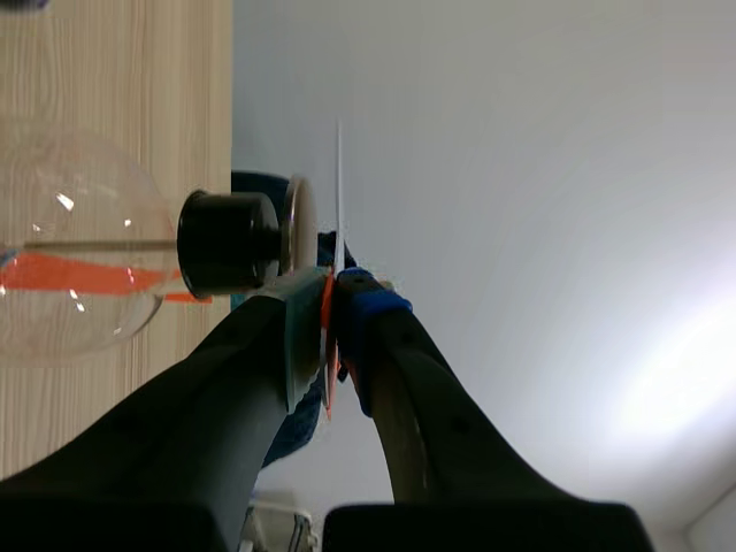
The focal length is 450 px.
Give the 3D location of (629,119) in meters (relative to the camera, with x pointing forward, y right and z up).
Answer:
(0.950, 0.544, 0.330)

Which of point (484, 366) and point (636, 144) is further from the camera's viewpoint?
point (484, 366)

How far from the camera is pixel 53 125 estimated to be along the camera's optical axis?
9.83 inches

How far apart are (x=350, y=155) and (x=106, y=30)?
717 millimetres

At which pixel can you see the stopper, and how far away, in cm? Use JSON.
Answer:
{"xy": [231, 242], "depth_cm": 14.7}

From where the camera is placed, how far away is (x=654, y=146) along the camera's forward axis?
982mm

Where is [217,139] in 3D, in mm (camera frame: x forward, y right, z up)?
(511, -179, 153)

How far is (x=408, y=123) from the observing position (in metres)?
0.961

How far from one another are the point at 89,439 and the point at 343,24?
3.093 ft

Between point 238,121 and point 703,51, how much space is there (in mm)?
953

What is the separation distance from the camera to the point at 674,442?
1673 mm

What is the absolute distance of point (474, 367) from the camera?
141.8 cm

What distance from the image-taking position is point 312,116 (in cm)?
95.4

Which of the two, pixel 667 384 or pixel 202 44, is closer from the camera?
pixel 202 44

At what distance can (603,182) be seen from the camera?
3.379ft

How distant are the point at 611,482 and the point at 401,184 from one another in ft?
5.453

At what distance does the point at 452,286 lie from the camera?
1.212 meters

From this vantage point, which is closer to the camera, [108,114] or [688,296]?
[108,114]
